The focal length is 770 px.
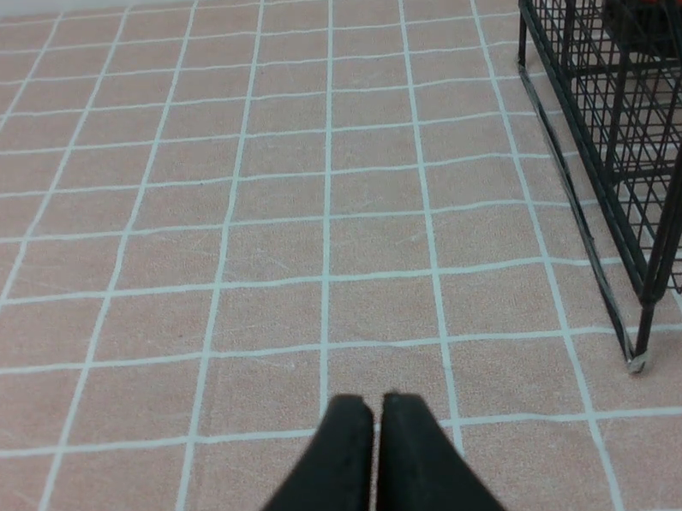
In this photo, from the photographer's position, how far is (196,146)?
17.09 inches

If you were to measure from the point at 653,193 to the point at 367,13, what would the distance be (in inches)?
10.33

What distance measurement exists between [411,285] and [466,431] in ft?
0.261

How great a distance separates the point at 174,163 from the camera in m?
0.422

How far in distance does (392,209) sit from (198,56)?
20.6 centimetres

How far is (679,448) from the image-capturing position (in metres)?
0.267

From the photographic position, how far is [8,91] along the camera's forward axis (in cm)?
49.3

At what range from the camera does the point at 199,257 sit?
0.362m

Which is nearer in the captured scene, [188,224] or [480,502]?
[480,502]

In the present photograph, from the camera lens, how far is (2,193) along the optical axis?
411 mm

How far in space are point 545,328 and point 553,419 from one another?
4.6 cm

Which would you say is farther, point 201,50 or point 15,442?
point 201,50

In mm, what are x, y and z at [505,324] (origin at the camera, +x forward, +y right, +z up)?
(317, 68, -29)

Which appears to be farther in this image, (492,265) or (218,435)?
(492,265)

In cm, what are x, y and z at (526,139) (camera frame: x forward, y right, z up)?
(41.5, 10.0, 6.3)

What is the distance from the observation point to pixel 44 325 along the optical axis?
334 millimetres

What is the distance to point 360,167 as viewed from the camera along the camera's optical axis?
16.05 inches

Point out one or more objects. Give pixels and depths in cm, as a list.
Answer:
- rack (674,180): 23.3 cm
